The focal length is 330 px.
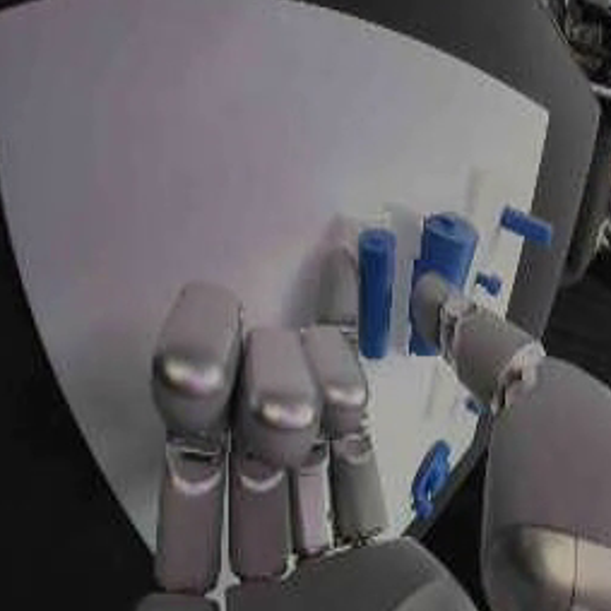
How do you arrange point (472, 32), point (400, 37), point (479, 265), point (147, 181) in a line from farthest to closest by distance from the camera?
point (479, 265) > point (472, 32) > point (400, 37) > point (147, 181)

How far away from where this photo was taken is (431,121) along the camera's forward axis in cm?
14.7

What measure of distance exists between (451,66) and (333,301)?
11.8cm

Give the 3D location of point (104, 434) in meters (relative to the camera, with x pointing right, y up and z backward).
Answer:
(-0.070, -0.032, -0.098)

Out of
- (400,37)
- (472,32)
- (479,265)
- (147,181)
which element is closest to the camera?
(147,181)

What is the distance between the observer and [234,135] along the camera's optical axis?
0.099m

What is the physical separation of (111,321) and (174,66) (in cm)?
6.0

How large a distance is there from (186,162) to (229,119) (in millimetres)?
17

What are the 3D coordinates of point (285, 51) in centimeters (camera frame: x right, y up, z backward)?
(-1.0, 6.7, -9.8)

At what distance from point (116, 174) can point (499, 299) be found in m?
0.326

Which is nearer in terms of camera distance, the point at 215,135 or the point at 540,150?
the point at 215,135

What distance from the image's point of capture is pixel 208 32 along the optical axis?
83 millimetres

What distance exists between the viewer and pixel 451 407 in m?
0.295

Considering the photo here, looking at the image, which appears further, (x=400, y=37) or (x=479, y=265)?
(x=479, y=265)

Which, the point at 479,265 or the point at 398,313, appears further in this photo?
the point at 479,265

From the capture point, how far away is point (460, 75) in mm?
149

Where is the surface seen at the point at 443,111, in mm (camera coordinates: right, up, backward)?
(69, 85, -151)

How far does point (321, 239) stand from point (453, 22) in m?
0.120

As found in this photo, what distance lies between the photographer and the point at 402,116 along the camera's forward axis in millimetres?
136

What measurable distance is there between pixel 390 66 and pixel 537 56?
0.195m

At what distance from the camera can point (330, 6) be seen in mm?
101

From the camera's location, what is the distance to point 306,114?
0.361 feet

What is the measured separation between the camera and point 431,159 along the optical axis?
0.157 meters
